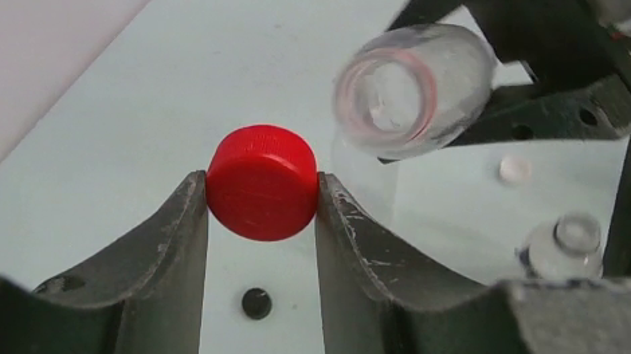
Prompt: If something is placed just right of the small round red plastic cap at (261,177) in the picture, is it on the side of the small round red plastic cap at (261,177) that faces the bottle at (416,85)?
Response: yes

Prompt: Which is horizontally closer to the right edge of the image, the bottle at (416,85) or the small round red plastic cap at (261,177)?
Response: the bottle

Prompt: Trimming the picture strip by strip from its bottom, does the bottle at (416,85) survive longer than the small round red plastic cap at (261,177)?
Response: yes

